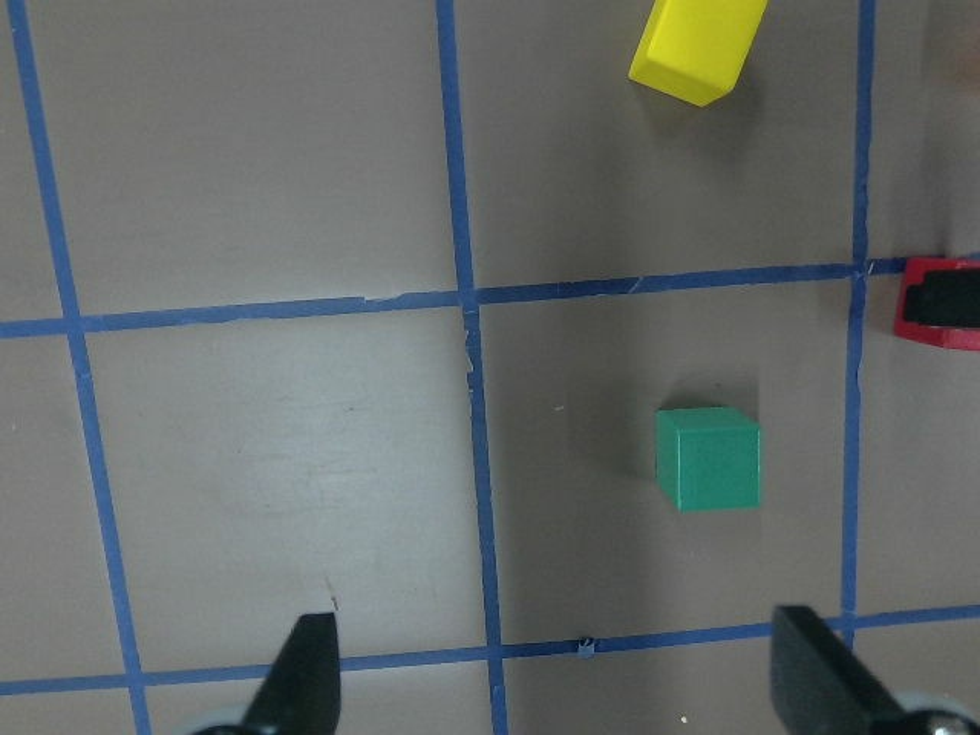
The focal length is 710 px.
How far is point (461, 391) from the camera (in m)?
0.446
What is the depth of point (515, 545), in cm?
46.6
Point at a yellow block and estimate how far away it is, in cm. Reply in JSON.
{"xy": [695, 42], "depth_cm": 36.6}
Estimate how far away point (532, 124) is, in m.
0.418
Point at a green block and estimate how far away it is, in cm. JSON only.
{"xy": [709, 447], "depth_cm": 40.7}
